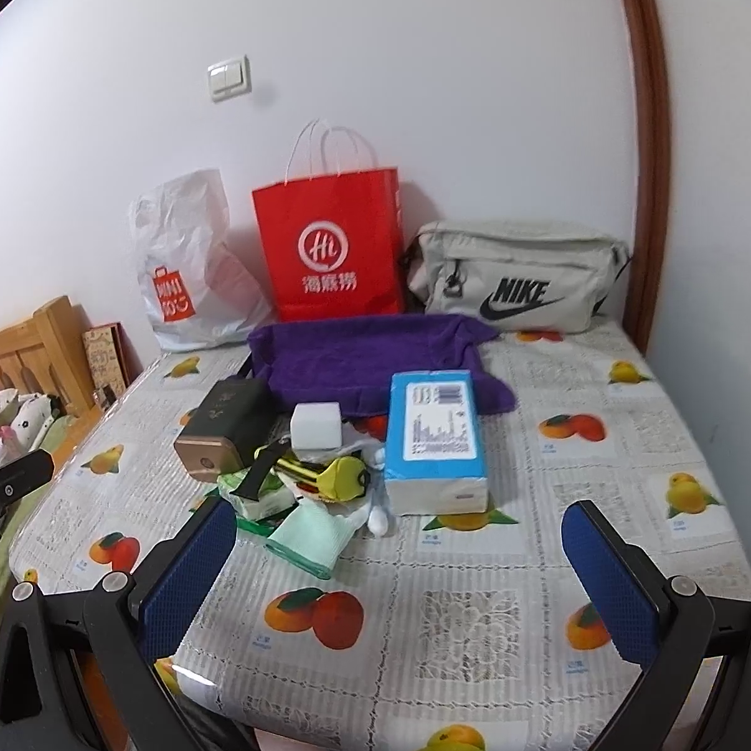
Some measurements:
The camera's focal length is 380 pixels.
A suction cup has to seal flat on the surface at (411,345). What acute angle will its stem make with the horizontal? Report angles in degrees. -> 82 degrees
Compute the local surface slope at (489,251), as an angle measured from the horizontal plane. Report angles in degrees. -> 58 degrees
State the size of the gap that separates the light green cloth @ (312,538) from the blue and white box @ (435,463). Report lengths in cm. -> 2 centimeters
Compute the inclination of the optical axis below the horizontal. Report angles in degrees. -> 33 degrees
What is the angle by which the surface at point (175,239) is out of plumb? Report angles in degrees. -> 10 degrees
